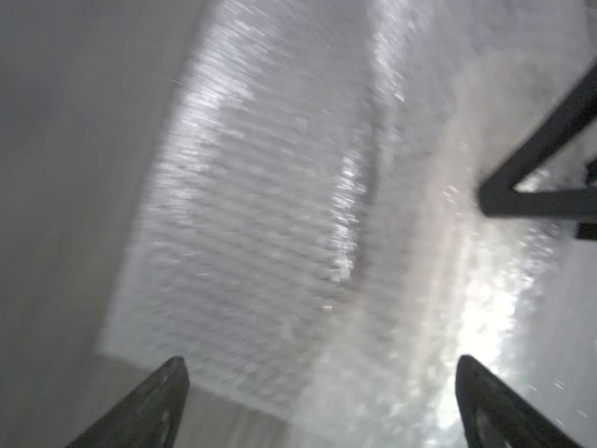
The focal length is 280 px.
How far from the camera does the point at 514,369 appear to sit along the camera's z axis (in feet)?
0.576

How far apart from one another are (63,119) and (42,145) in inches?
0.95

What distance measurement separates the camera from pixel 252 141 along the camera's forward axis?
198mm

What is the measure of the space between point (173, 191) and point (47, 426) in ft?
0.555

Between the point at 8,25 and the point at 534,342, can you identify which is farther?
the point at 8,25

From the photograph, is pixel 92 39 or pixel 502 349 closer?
pixel 502 349

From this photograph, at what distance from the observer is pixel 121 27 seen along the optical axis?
217mm

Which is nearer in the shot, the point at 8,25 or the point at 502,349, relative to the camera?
the point at 502,349

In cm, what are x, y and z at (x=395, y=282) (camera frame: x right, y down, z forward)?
(6.7, 3.7, 18.5)

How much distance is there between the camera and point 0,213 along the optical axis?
212 millimetres

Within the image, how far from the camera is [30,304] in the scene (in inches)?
8.05

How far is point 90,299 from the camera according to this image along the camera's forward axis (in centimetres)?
20.1

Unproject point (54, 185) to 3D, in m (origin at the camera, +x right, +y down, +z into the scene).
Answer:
(-0.178, -0.026, 0.211)

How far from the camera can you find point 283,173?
0.638ft

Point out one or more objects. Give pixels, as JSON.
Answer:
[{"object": "pale band", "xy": [426, 279]}]

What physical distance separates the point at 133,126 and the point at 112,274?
0.334 ft

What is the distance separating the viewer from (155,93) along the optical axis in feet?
0.687

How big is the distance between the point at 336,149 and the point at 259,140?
0.055 meters
